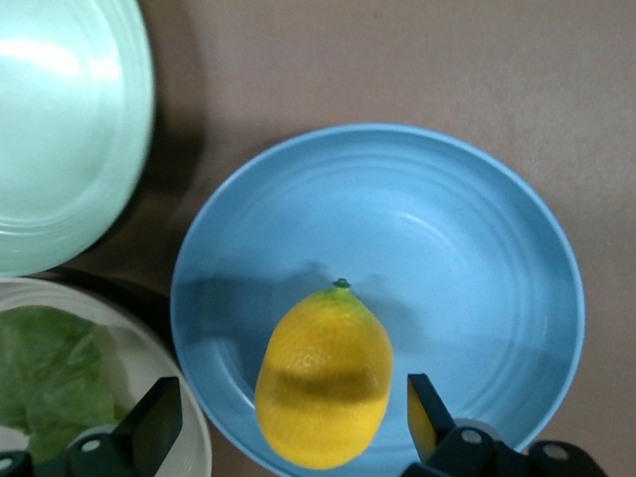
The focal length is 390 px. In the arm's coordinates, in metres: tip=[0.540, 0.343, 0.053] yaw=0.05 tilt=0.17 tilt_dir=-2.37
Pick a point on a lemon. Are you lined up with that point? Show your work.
Lemon: pixel (323, 385)
Spot straight below the gripper: (295, 380)
Gap right in the image ≈ 0.013 m
Gap up in the image ≈ 0.002 m
Image right, in the arm's axes = (cos(yaw), sin(yaw)) = (cos(0.05), sin(0.05)) = (0.999, 0.050)
Image up, in the arm's axes = (-sin(yaw), cos(yaw)) = (-0.050, 0.999)
Move = gap right × image right + gap up × image up = 0.013 × (0.999, 0.050) + 0.002 × (-0.050, 0.999) = (0.013, 0.003) m
Goal = tip + move = (0.540, 0.343) + (0.013, 0.003) = (0.553, 0.346) m
Length of the move = √(0.013² + 0.003²) = 0.013 m
Lined up (within 0.02 m)? 0.013 < 0.02, so yes
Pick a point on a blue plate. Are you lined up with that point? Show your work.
Blue plate: pixel (444, 242)
Spot straight below the gripper: (295, 380)
Gap right in the image ≈ 0.069 m
Gap up in the image ≈ 0.050 m
Image right, in the arm's axes = (cos(yaw), sin(yaw)) = (cos(0.05), sin(0.05)) = (0.999, 0.050)
Image up, in the arm's axes = (-sin(yaw), cos(yaw)) = (-0.050, 0.999)
Move = gap right × image right + gap up × image up = 0.069 × (0.999, 0.050) + 0.050 × (-0.050, 0.999) = (0.066, 0.053) m
Goal = tip + move = (0.540, 0.343) + (0.066, 0.053) = (0.606, 0.396) m
Length of the move = √(0.066² + 0.053²) = 0.085 m
Lined up (within 0.02 m)? 0.085 ≥ 0.02, so no
